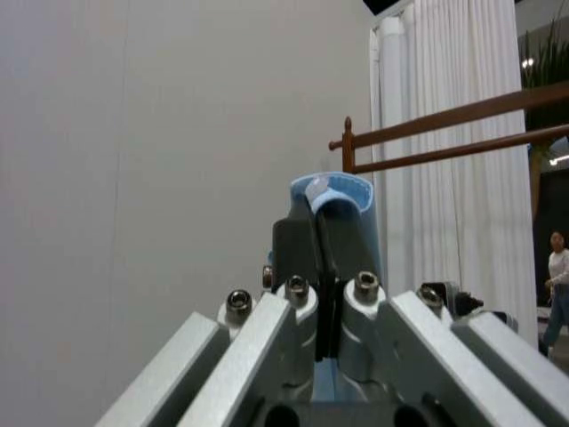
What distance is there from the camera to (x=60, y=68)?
1.796 feet

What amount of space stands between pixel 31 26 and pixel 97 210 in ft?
0.884

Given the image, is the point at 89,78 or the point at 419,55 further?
the point at 419,55

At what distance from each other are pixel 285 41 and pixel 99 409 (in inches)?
38.26

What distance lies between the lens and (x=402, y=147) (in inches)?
50.30

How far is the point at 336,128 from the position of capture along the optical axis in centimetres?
125.7

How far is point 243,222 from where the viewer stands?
86.0cm

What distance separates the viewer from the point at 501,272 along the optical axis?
110.0cm

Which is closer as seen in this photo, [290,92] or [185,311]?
[185,311]

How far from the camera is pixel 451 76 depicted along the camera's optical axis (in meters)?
1.274

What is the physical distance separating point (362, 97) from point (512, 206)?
2.373 feet

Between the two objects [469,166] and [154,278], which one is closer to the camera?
[154,278]

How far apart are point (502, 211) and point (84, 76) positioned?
54.38 inches

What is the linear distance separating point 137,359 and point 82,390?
0.102 meters

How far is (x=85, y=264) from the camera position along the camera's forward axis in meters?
0.563

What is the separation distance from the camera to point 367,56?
1461 mm

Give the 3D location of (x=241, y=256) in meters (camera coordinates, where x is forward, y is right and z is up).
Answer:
(0.848, -0.119, -0.091)

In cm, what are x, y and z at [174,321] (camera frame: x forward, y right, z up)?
(68.2, -25.5, -18.9)

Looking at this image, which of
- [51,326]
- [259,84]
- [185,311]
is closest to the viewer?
[51,326]

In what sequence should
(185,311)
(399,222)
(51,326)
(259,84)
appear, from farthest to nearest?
(399,222) > (259,84) > (185,311) > (51,326)

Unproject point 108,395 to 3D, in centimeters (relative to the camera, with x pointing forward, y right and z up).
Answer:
(57.9, -35.1, -27.3)

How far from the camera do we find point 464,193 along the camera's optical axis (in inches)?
46.55

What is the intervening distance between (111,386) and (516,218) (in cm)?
137.4
